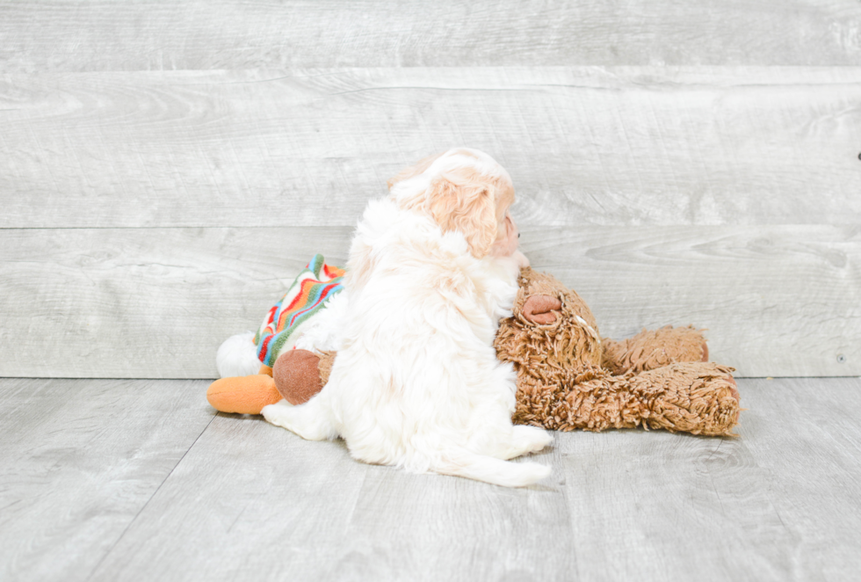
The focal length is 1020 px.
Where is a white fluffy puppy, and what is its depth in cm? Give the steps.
Position in the image: (429, 331)
Endpoints: (413, 470), (447, 151)
Size in pixels = sqrt((447 - 413)**2 + (470 - 151)**2) = 321 px
True size ~ 25.0 cm
Depth = focal length * true size / size in pixels = 1020 * 25.0 / 321 = 79.4 cm
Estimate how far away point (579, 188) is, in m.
0.979
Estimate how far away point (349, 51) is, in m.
0.965
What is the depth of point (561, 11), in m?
0.961
